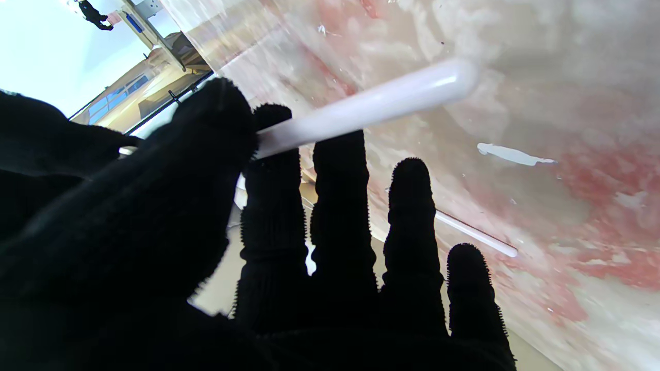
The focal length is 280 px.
further back: the surface at (431,26) or the surface at (472,135): surface at (472,135)
further back: the surface at (634,283) or the surface at (542,45): surface at (634,283)
the surface at (575,271) camera depth (inches): 7.8
distance camera to the surface at (451,117) (inches): 7.0
lens-to-surface at (340,19) distance (inches): 7.5
distance the surface at (575,271) to the surface at (634,283) (inches): 1.4
